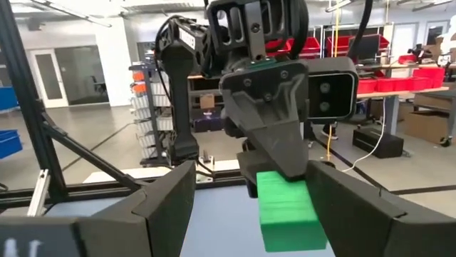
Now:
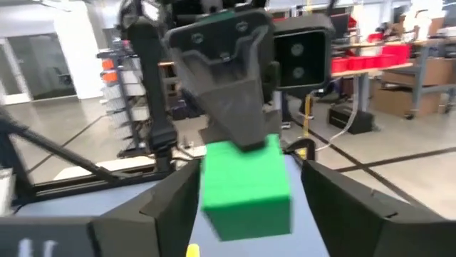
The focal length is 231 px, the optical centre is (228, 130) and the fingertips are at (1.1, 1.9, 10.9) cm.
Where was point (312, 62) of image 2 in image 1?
[338, 99]
